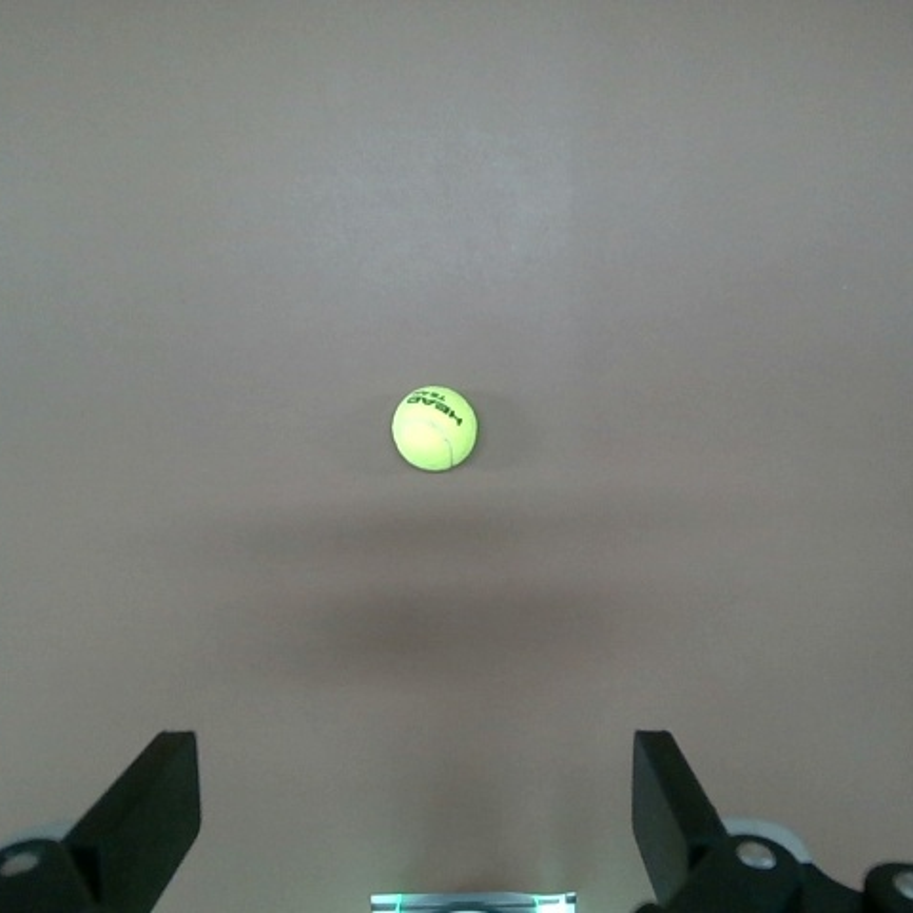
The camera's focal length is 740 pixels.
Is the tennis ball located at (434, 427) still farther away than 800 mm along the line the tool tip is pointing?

No.

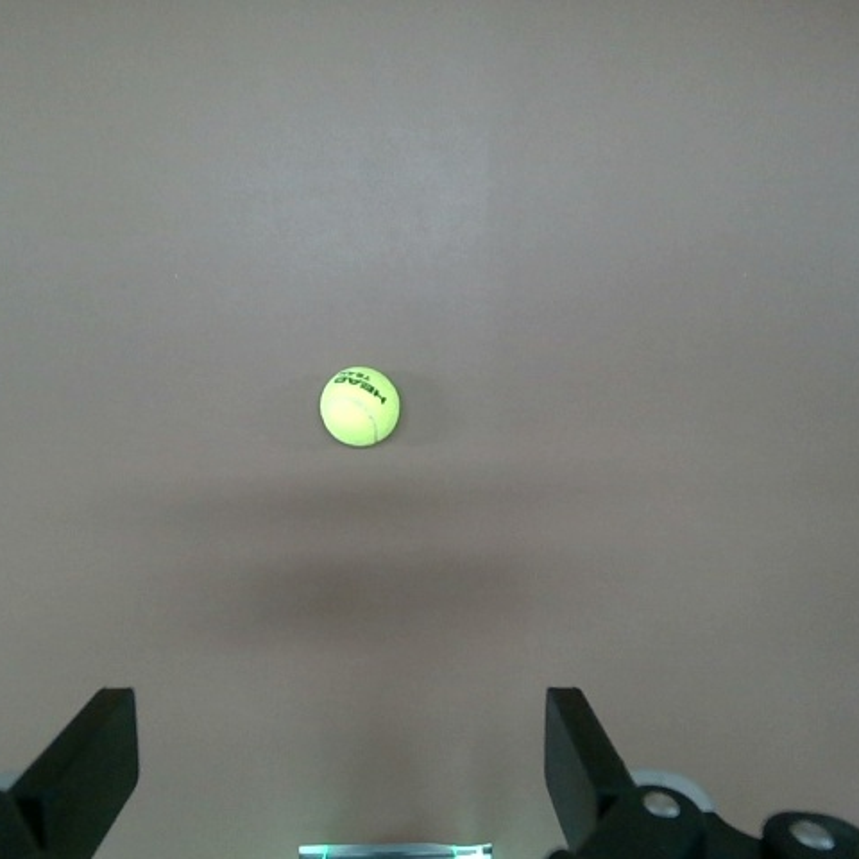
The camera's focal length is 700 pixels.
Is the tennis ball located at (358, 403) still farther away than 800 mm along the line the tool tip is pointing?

No.

